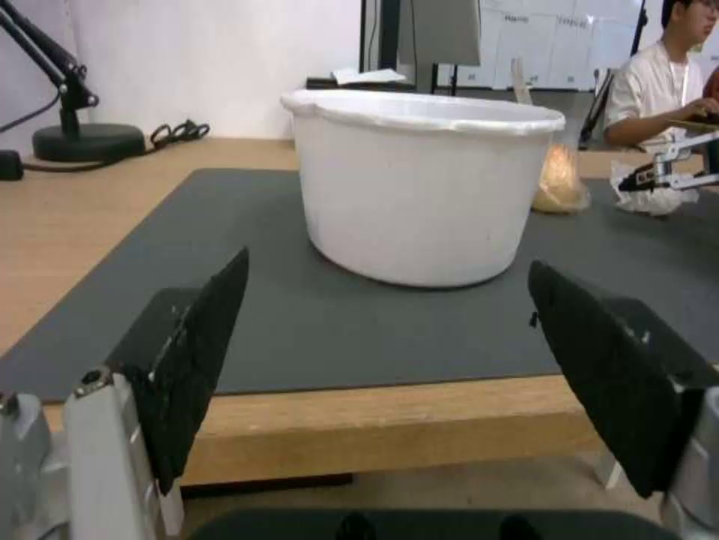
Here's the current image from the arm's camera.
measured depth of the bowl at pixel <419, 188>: 244 millimeters.
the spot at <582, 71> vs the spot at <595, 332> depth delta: 2717 millimeters.
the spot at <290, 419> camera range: 182 millimeters.
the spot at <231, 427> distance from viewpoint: 177 millimeters.
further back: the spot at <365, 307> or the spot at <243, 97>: The spot at <243, 97>.
